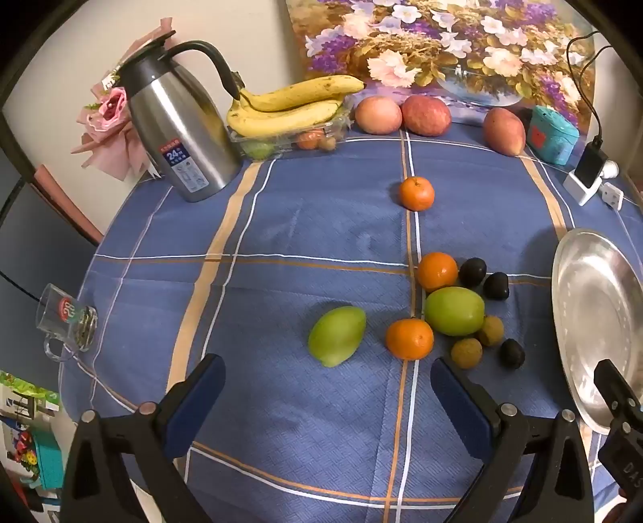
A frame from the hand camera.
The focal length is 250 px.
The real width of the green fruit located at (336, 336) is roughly 0.04 meters.
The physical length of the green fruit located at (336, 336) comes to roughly 0.05 meters.
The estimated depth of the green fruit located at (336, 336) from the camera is 0.18 meters.
